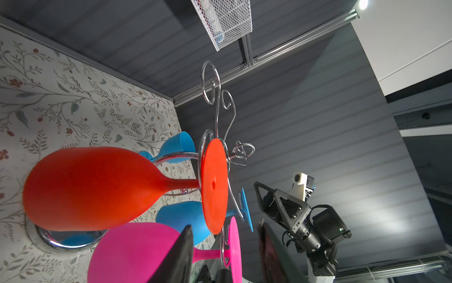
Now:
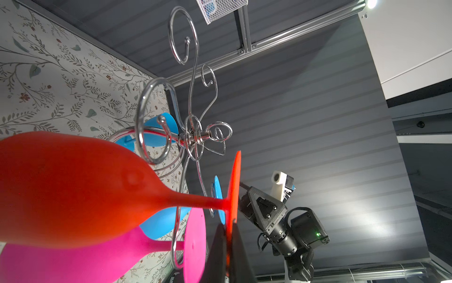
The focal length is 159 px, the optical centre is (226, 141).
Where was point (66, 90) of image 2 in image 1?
[98, 120]
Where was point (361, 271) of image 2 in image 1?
[380, 269]
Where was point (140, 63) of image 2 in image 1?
[152, 86]
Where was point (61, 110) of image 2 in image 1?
[96, 139]
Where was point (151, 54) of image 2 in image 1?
[163, 77]
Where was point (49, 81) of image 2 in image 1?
[85, 114]
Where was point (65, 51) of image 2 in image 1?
[94, 86]
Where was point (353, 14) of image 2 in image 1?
[346, 23]
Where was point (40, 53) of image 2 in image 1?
[77, 91]
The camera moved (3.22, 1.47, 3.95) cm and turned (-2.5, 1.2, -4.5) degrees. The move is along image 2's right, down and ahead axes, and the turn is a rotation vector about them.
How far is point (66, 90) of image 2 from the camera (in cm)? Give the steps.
Same point in image 1: (98, 120)
Lens distortion: small
Without the rotation = (98, 120) rotated by (2.5, -1.2, 4.5) degrees = (94, 102)
Parallax in x = 94 - 66 = 28 px
Pixels from centre = 94 - 226 = -132 px
Depth = (focal length * move right - pixels from centre * move ahead) / parallax = (159 * 3.22 - (-132) * 3.95) / 28 = (511.98 - (-521.4)) / 28 = 1033.38 / 28 = 36.9 cm
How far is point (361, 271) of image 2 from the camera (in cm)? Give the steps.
Same point in image 1: (380, 269)
Lens distortion: small, but non-square pixels can throw off triangulation
Estimated depth ~ 66.0 cm
